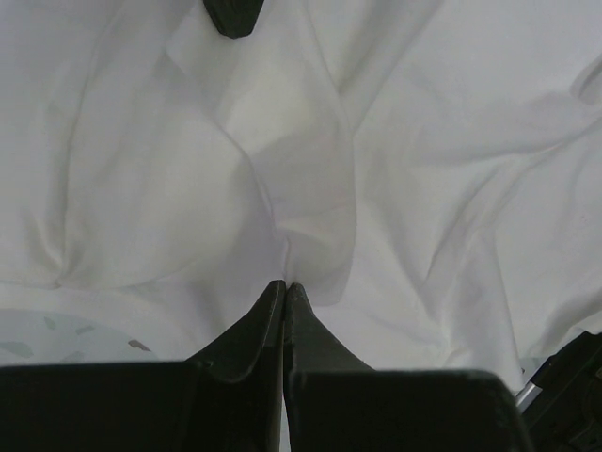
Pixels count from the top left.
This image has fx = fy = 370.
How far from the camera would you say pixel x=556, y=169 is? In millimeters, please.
201

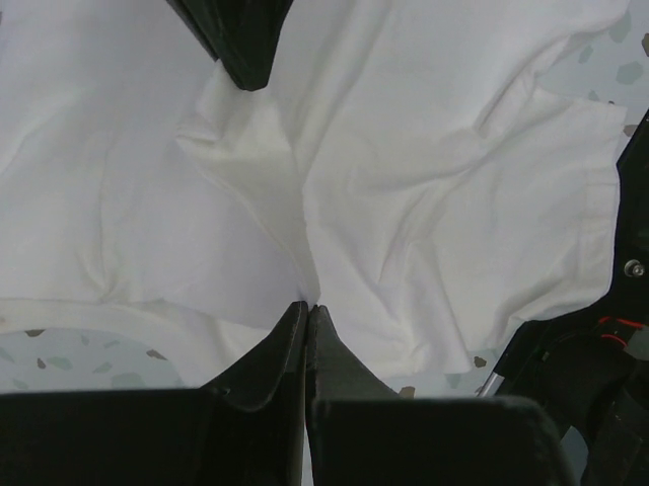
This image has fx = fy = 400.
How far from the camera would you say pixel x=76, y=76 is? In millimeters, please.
232

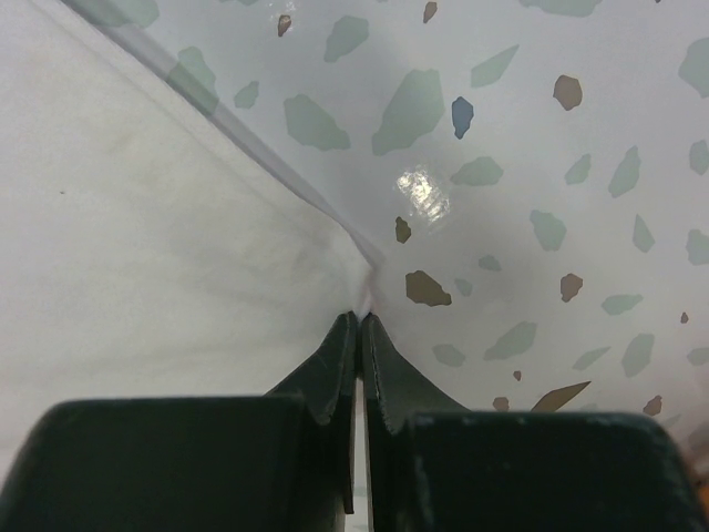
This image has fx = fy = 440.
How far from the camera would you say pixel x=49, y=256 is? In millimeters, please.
132

